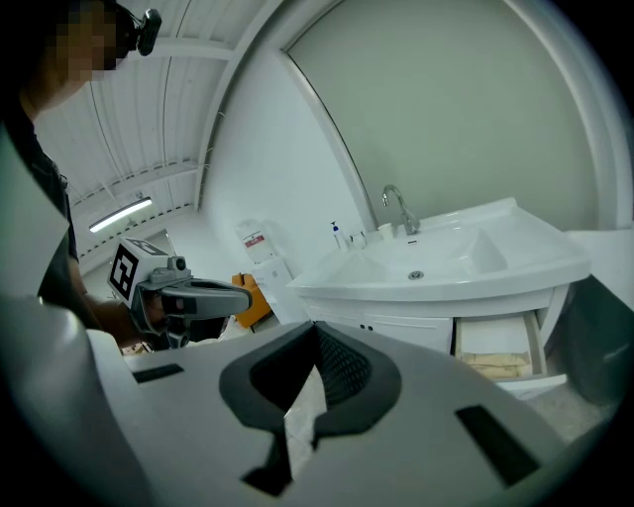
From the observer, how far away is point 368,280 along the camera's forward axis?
28.08 inches

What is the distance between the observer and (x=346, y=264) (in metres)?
0.732

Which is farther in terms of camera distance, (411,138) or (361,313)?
(411,138)

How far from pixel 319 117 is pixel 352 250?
891 mm

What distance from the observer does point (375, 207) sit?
93.7cm

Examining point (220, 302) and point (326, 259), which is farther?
point (326, 259)

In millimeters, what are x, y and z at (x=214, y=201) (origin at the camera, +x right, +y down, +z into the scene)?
(-1959, -948, 2464)

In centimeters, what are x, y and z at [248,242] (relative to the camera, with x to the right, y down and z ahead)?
(-69.6, -9.1, 143.5)

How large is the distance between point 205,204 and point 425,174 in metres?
4.073

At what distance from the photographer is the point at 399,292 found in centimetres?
35.7

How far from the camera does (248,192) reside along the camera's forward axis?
5.107 feet

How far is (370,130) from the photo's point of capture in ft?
2.405

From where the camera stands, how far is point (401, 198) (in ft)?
2.029

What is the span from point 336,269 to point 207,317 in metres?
0.622

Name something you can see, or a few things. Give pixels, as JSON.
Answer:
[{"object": "drawer", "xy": [495, 347]}]

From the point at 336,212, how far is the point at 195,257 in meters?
4.012

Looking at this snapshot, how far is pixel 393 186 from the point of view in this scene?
591 millimetres

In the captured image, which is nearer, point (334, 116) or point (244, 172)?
point (334, 116)
